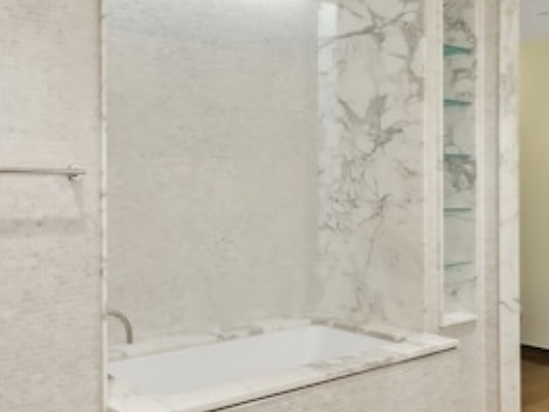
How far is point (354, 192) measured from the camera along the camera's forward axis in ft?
12.3

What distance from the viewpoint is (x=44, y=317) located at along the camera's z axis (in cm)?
198

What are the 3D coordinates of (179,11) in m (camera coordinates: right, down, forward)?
(-0.50, -1.00, 3.23)

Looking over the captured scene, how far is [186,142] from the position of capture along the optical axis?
3.25 m

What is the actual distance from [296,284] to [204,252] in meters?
0.69

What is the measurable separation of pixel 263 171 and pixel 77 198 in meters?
1.65

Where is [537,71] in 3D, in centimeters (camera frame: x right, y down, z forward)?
(200, -106, 547)

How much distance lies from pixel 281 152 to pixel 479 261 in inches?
48.3

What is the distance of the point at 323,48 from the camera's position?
3879 mm

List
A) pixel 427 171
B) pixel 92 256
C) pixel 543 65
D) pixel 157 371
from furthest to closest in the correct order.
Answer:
pixel 543 65, pixel 427 171, pixel 157 371, pixel 92 256

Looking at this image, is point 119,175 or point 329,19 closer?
point 119,175

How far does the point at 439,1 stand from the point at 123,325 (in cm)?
235

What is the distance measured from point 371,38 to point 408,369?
1.76 m

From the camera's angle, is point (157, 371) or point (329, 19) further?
point (329, 19)

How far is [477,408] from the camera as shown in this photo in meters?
3.83

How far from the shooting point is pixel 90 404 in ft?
6.89

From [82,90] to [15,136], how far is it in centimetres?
29

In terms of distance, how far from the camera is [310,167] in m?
3.87

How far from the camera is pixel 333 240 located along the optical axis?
3.87m

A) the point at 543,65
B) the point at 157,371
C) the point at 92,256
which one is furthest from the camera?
the point at 543,65

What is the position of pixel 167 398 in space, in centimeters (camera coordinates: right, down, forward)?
(-39, 69, 226)

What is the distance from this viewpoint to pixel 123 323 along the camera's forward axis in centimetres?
293

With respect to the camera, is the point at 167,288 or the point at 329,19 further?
the point at 329,19
